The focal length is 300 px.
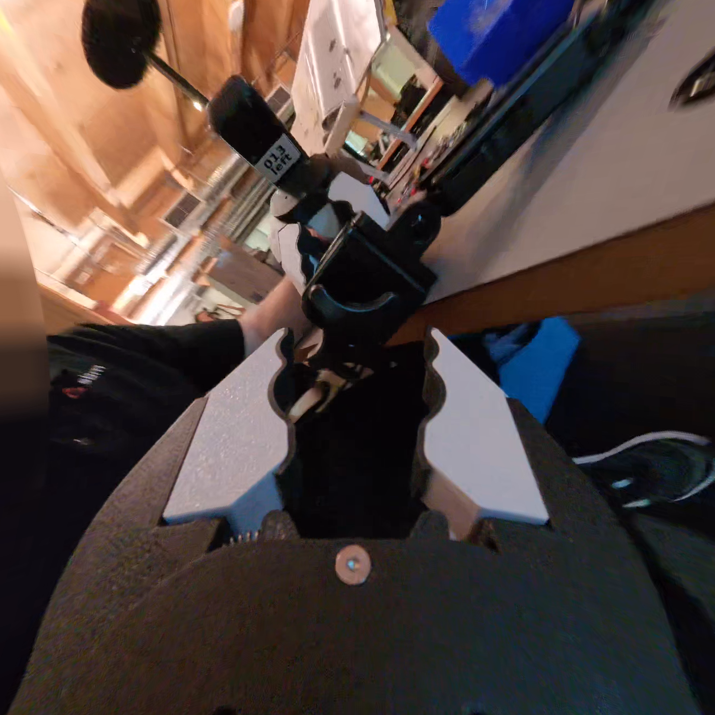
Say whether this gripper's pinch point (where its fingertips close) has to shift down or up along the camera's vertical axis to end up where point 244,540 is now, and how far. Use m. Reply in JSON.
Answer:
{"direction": "down", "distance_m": 0.055}

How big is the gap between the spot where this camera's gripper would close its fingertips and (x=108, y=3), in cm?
181.7

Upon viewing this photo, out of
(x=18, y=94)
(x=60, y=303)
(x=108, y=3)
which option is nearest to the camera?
(x=60, y=303)

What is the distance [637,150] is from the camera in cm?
10.2

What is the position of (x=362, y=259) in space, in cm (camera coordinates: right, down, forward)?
(0.3, -5.5, 16.9)

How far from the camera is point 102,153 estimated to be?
3577 millimetres

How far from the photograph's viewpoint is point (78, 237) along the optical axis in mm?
4019

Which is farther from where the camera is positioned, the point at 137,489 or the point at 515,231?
the point at 515,231

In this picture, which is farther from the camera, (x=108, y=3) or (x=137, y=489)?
(x=108, y=3)

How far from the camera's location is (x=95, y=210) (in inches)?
158.30

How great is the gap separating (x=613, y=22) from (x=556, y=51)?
3.2cm

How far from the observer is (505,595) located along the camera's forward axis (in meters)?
0.046

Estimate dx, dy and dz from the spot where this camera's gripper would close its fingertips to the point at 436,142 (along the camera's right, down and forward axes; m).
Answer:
(0.141, -0.369, 0.384)

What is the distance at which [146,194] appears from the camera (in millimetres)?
4774

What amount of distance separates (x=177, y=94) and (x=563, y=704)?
19.883 feet

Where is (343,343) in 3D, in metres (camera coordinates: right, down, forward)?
(-0.007, -0.007, 0.153)

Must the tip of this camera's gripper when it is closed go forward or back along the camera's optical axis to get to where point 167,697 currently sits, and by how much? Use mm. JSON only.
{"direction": "back", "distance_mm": 115}

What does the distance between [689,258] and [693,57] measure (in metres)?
0.083

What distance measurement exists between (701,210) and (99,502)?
401 millimetres

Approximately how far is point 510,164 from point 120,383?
0.451 meters

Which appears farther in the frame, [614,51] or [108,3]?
[108,3]

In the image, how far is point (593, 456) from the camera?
67.6cm

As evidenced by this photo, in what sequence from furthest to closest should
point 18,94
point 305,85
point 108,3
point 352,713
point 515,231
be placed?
point 18,94
point 108,3
point 305,85
point 515,231
point 352,713

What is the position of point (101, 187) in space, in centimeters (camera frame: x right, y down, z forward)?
(-286.4, -189.5, 335.1)

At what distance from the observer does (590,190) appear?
0.364 feet

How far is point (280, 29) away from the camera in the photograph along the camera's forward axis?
4.633 meters
